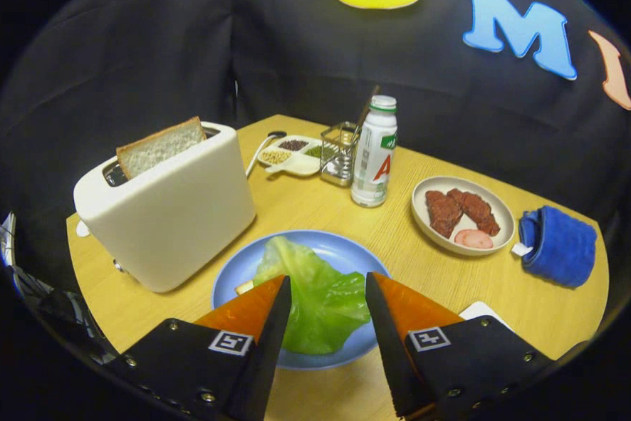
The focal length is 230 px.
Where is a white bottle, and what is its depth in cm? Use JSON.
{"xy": [376, 144], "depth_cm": 31.6}
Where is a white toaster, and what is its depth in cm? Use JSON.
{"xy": [164, 217], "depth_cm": 18.2}
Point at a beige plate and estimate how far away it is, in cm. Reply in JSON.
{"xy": [439, 183], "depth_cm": 42.4}
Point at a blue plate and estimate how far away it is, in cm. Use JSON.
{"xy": [347, 256], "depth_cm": 27.1}
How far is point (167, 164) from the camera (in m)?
0.174
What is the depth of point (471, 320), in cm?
6.2
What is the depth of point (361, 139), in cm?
32.8
